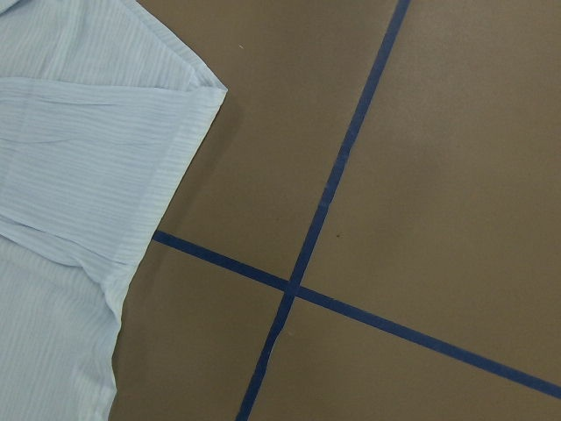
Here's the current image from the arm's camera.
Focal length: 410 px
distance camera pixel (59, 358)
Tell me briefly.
It's about 35.2 cm away.
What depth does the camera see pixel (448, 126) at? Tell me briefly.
Its depth is about 35.5 cm.
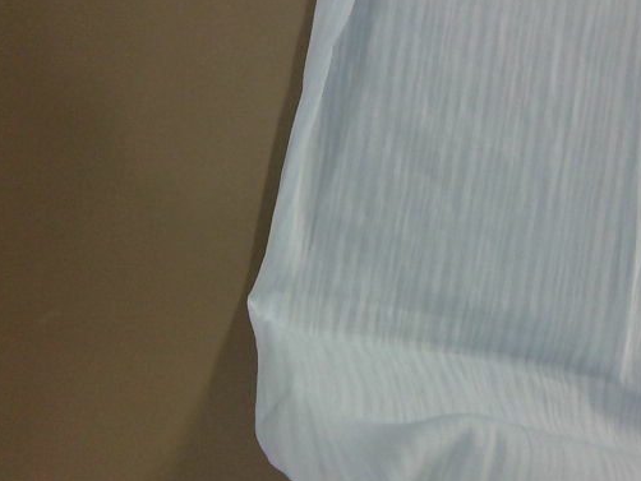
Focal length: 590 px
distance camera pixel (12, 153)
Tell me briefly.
It's about 21.6 cm away.
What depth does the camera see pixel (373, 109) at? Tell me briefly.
Its depth is about 22.2 cm.
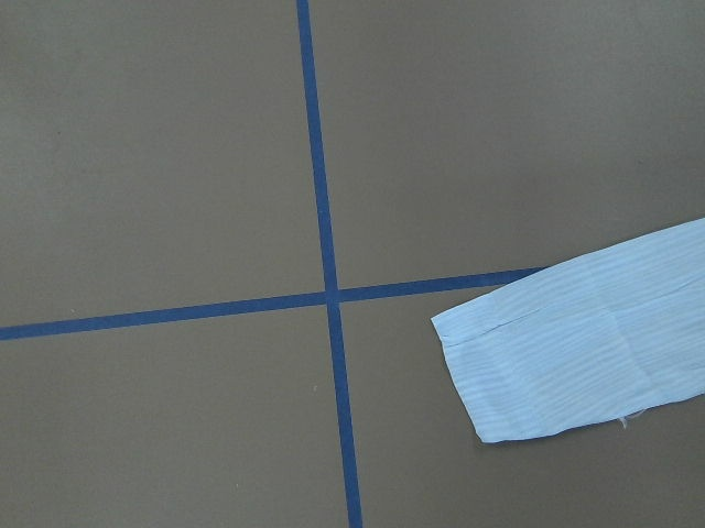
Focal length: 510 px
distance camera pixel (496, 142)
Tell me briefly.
It's about 41.0 cm away.
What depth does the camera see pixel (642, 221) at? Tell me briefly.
Its depth is about 40.0 cm.
